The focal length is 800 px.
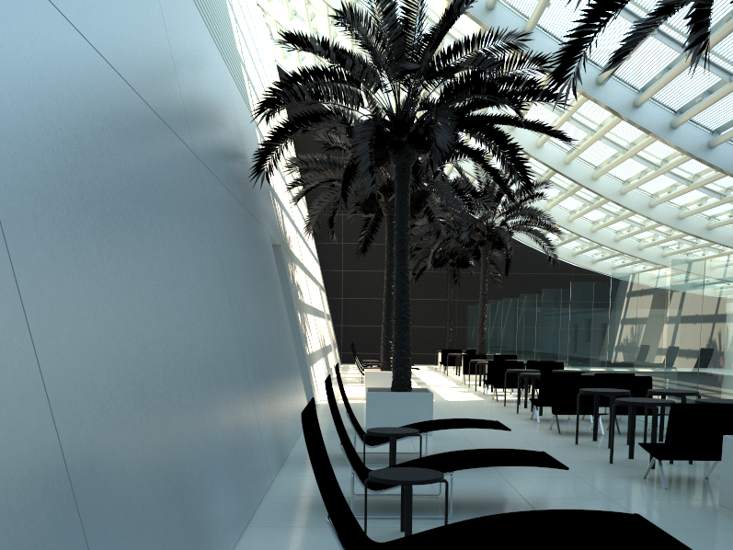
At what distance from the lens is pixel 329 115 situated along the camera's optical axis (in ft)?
40.9

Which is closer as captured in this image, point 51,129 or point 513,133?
point 51,129

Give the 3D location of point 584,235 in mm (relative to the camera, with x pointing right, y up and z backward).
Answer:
(8155, 1427, -30716)

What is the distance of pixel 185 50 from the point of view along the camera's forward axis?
364 inches

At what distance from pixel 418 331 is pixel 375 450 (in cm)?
2687

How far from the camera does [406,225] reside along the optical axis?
12543 mm

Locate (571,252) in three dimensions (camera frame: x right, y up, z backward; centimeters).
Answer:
(922, 99, -3679)

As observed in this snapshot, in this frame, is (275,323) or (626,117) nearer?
(275,323)

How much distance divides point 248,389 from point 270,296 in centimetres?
433

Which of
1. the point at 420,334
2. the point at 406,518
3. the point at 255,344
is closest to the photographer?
the point at 406,518

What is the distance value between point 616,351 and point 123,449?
12.4 meters

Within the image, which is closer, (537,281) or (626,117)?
(626,117)

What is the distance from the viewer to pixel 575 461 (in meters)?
9.49

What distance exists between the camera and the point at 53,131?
13.1 ft

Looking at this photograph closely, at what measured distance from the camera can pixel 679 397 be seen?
1180 centimetres

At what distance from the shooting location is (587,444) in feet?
36.0

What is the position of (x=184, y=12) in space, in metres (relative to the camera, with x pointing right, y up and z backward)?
(-2.05, 2.90, -9.92)

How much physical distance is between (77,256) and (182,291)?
2.13m

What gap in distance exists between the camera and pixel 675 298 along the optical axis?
1189cm

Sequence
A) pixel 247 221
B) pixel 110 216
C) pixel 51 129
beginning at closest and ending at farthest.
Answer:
pixel 51 129
pixel 110 216
pixel 247 221

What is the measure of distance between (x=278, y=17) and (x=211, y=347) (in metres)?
26.5

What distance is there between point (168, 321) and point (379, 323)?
3185 centimetres

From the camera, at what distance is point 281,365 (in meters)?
11.4
